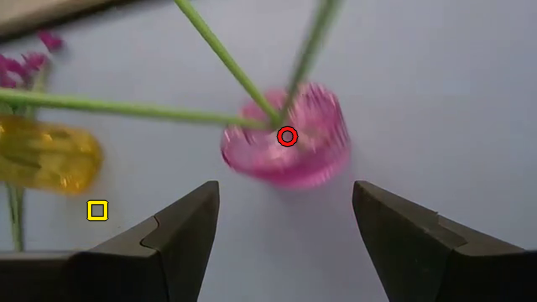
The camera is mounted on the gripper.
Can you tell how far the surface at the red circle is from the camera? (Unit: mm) 135 millimeters
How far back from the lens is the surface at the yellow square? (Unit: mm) 270 millimeters
